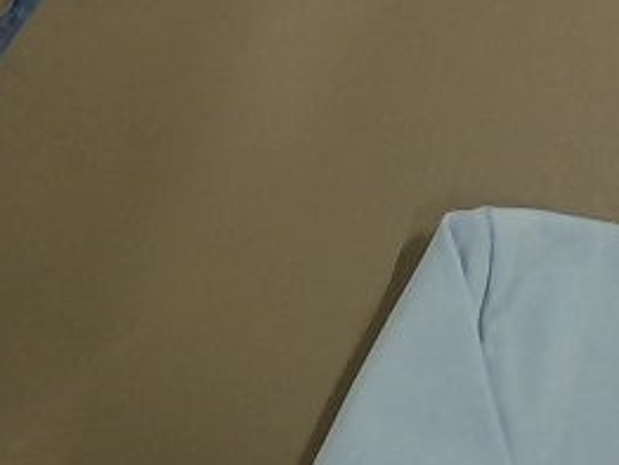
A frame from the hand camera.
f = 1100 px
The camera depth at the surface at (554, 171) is 0.37 m.
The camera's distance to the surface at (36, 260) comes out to 0.30 m.
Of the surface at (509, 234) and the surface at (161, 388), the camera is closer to the surface at (161, 388).
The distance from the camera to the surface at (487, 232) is 0.34 m.
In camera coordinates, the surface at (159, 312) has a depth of 0.30 m.
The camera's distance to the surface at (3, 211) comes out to 0.30 m.
